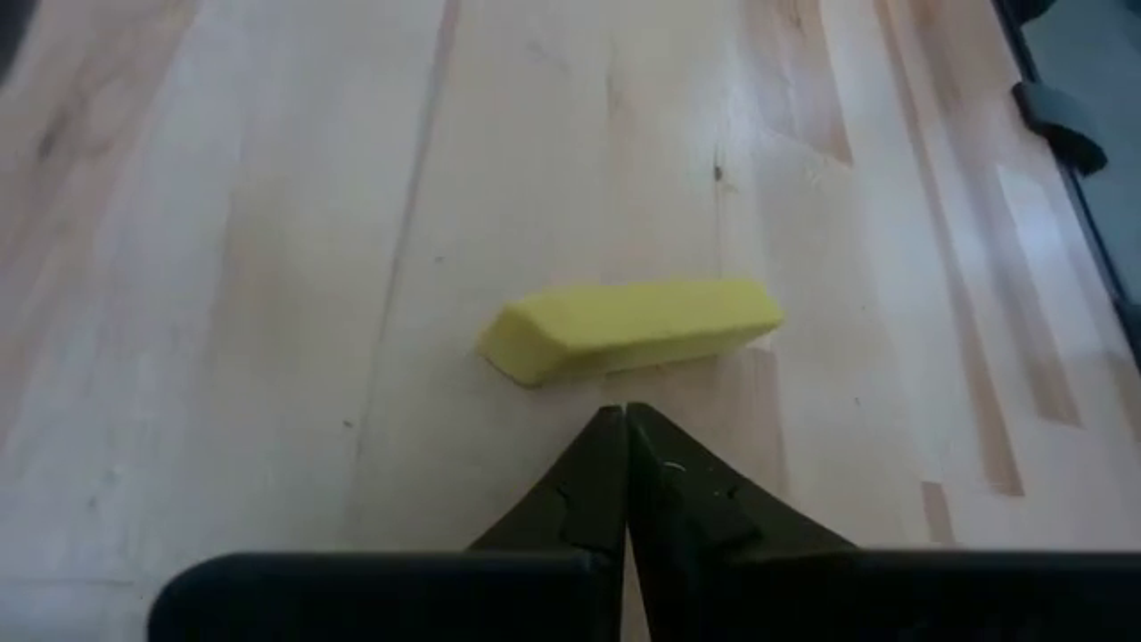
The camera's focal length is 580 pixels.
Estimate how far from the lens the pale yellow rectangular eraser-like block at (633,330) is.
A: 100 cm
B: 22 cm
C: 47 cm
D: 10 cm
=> D
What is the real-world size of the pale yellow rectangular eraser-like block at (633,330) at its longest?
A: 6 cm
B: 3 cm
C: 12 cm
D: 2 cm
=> A
